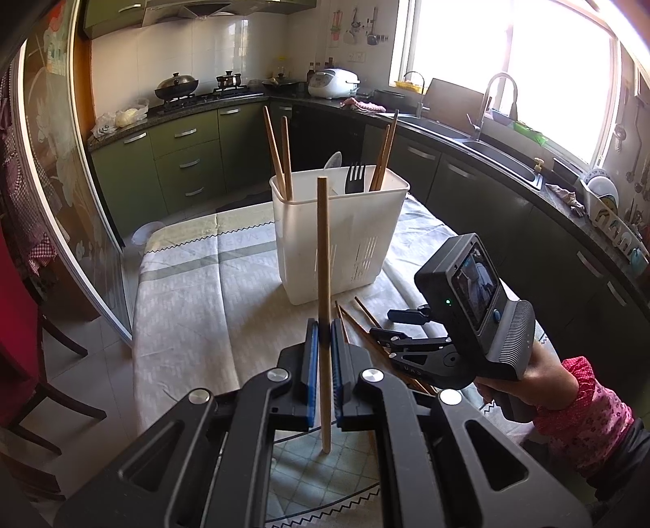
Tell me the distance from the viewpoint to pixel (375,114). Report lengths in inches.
~39.6 inches
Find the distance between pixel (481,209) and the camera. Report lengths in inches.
~31.1 inches
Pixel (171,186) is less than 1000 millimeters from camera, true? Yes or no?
no
